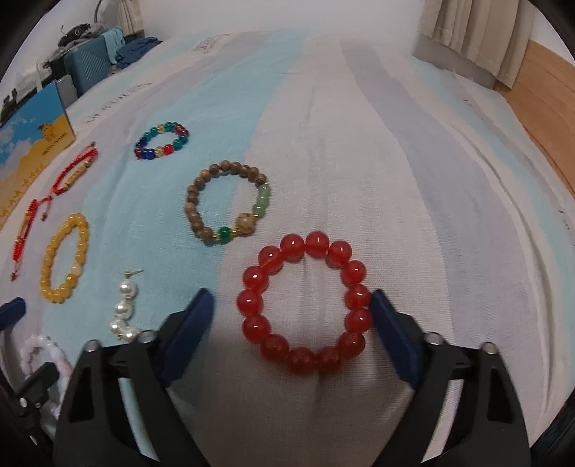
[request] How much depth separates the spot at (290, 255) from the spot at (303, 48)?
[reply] It's 42.5 cm farther away.
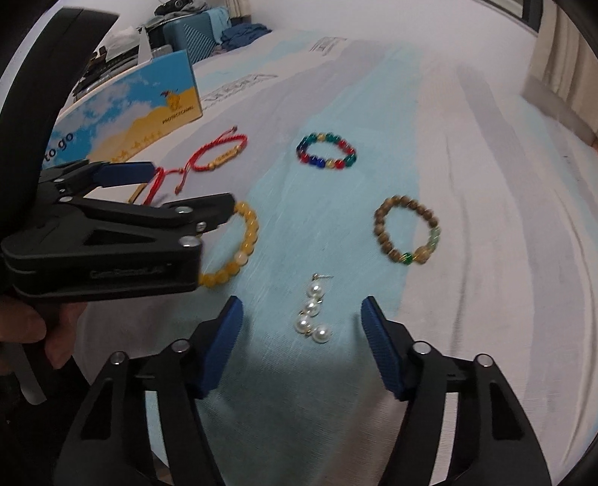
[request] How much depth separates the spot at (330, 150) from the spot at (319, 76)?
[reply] It's 18.9 cm farther away.
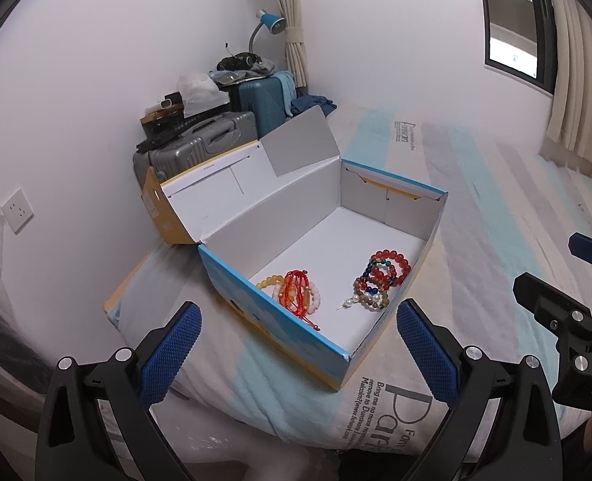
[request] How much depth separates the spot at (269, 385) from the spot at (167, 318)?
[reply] It's 6.8 cm farther away.
